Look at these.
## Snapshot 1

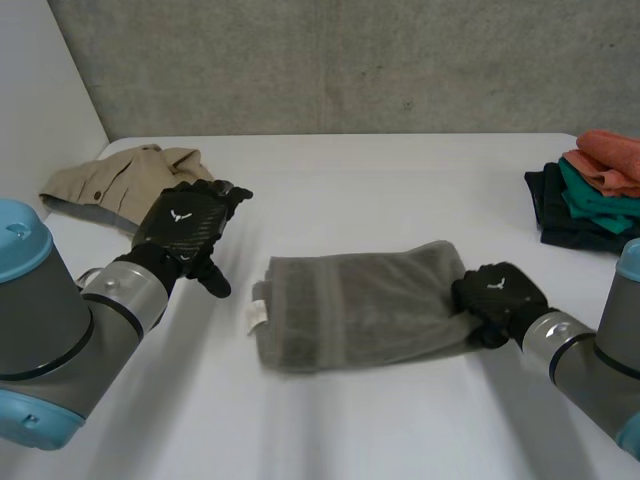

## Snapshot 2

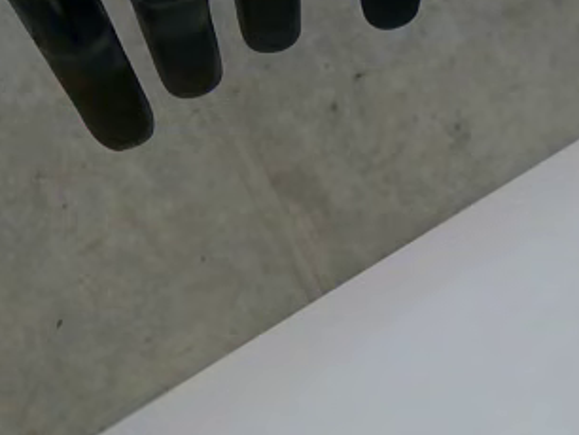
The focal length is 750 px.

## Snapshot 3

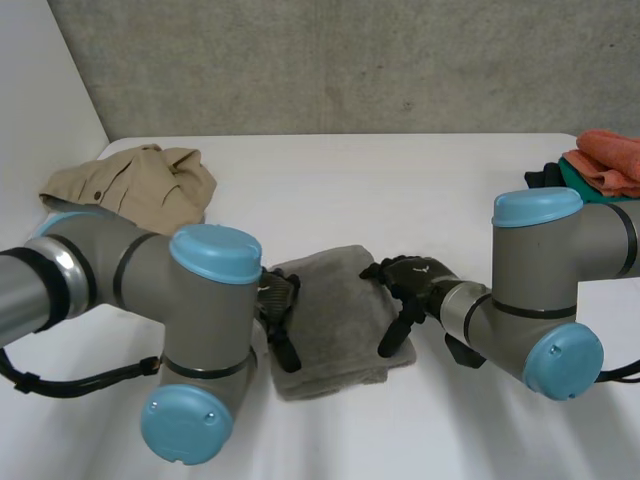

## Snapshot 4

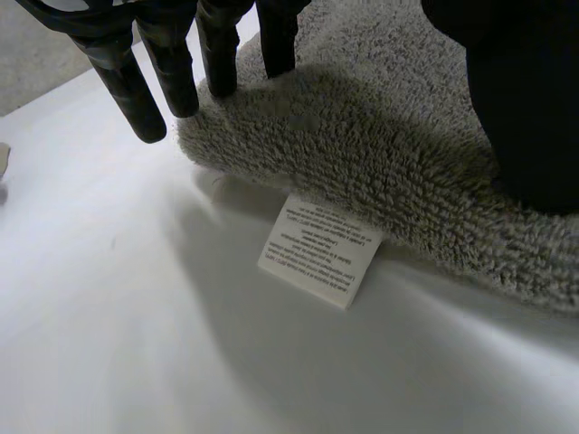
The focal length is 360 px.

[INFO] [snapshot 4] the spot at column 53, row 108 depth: 46 cm
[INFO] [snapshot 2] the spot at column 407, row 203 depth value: 75 cm
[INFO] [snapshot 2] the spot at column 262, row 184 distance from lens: 71 cm
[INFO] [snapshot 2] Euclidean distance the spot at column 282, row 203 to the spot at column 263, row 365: 17 cm
